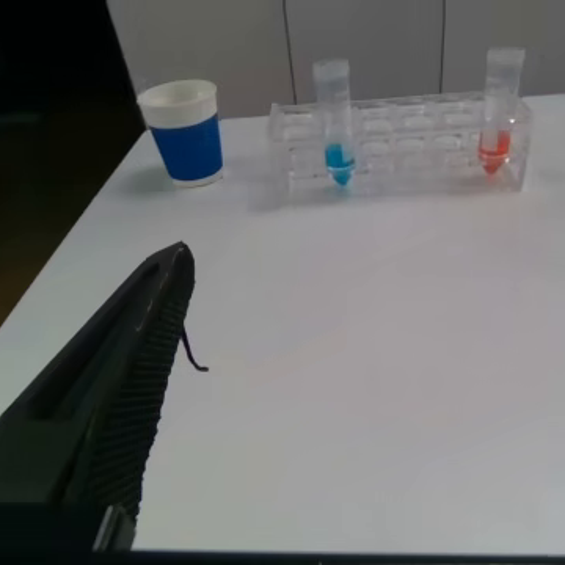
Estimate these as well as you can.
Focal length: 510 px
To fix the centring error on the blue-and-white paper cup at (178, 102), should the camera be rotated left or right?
left
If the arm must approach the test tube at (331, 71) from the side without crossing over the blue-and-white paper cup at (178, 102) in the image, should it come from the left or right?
right
